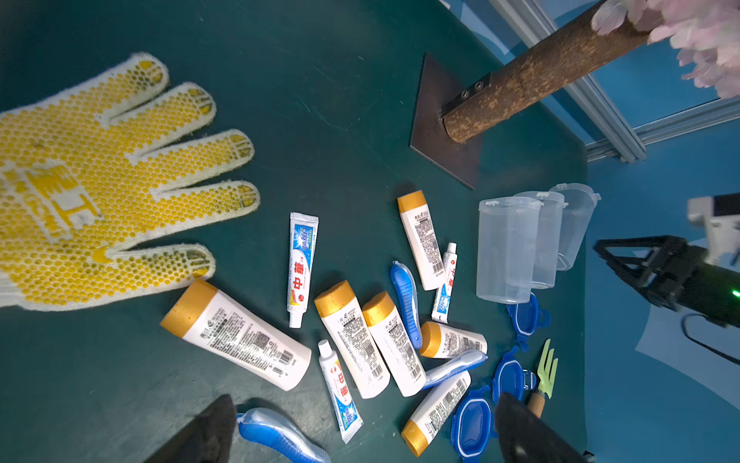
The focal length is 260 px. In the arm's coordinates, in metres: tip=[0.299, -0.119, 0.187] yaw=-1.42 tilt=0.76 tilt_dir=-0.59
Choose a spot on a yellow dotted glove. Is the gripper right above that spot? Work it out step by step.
Yellow dotted glove: at (101, 191)
Spot straight below the gripper: (266, 324)
Offset right in the image ≈ -0.114 m
Offset up in the image ≈ 0.098 m
Image right, in the arm's axes = (cos(yaw), sin(yaw)) = (cos(-1.42), sin(-1.42)) = (0.150, -0.989)
Image up, in the arm's axes = (-sin(yaw), cos(yaw)) = (0.989, 0.150)
Move = offset right × image right + offset up × image up = -0.114 × (0.150, -0.989) + 0.098 × (0.989, 0.150) = (0.080, 0.127) m
Target = tip + move = (0.299, -0.119) + (0.080, 0.127) = (0.379, 0.008) m
Distance to move = √(0.080² + 0.127²) = 0.150 m
Lined up (within 0.02 m)? 0.150 ≥ 0.02, so no
